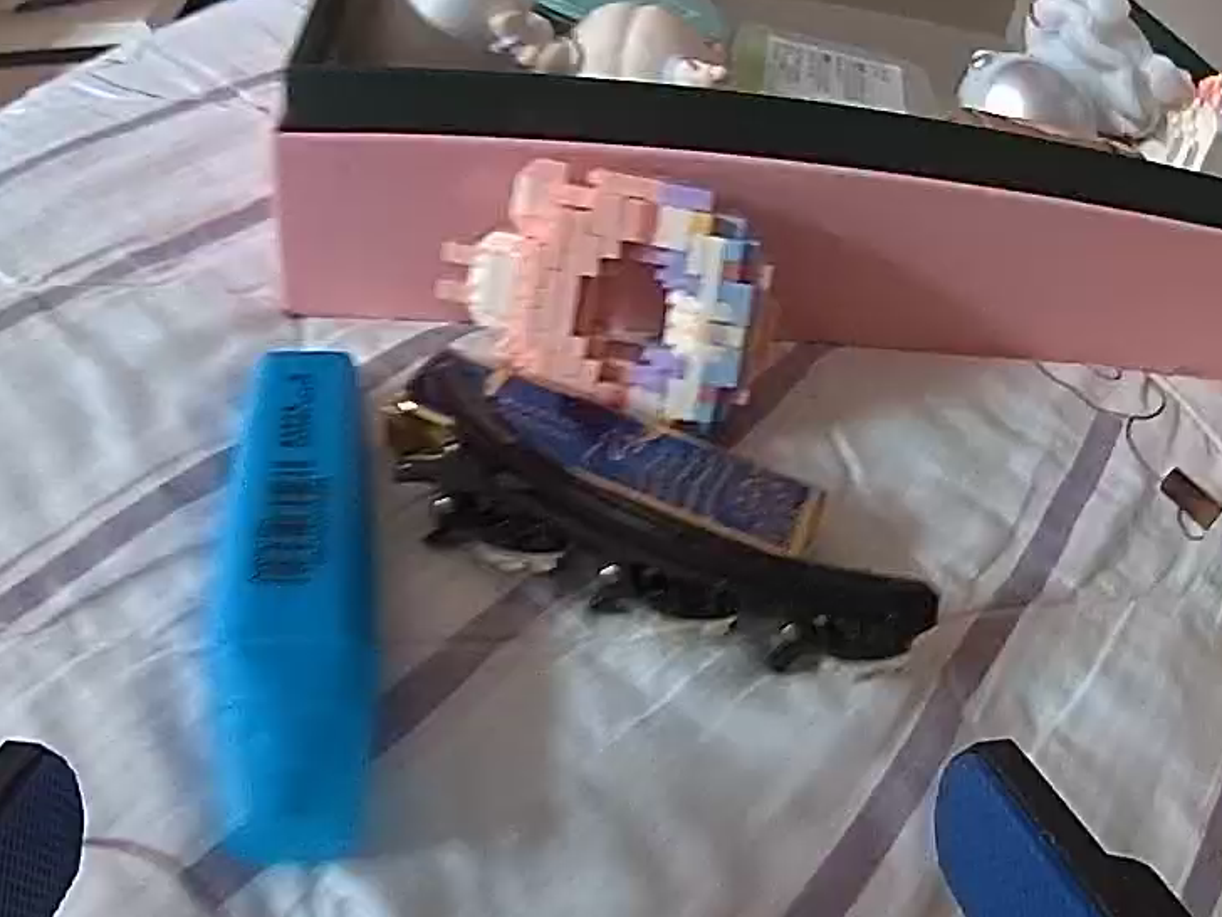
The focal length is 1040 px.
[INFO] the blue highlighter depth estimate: 14 cm
